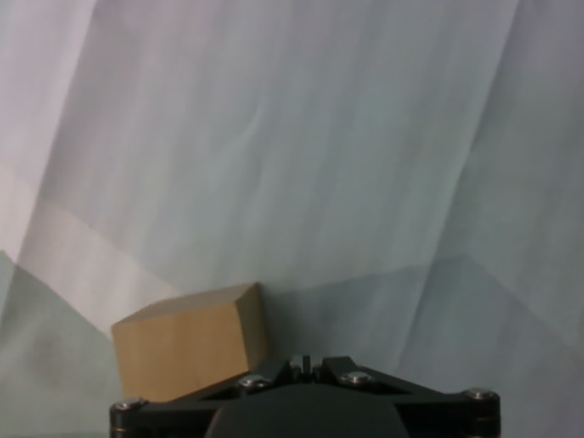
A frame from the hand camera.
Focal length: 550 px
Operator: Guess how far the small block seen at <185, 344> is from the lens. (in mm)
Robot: 237 millimeters
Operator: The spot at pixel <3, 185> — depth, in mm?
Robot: 313 millimeters
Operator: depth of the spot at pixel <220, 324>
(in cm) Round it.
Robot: 24 centimeters
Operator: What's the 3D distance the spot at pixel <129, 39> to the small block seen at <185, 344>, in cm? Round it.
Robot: 17 centimeters
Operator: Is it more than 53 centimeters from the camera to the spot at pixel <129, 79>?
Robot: No
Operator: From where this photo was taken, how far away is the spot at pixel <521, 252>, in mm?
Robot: 297 millimeters
